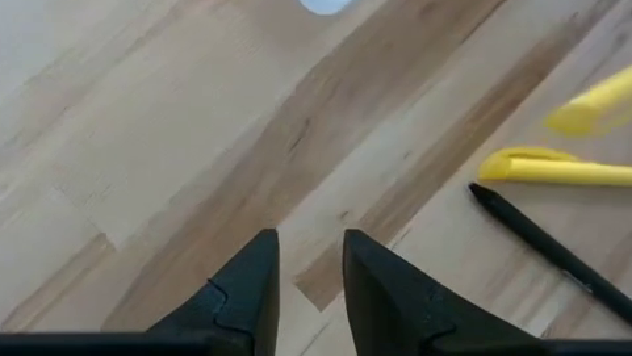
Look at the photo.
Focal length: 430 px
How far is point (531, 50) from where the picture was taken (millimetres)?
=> 240 millimetres, roughly.
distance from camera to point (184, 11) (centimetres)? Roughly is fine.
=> 21 centimetres from the camera.
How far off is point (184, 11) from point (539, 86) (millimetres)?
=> My estimate is 190 millimetres.
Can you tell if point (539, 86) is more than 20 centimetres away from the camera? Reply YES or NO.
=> YES.
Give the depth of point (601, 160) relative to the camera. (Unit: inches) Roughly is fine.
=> Somewhere near 9 inches.
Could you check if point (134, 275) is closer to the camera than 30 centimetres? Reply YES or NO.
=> YES.
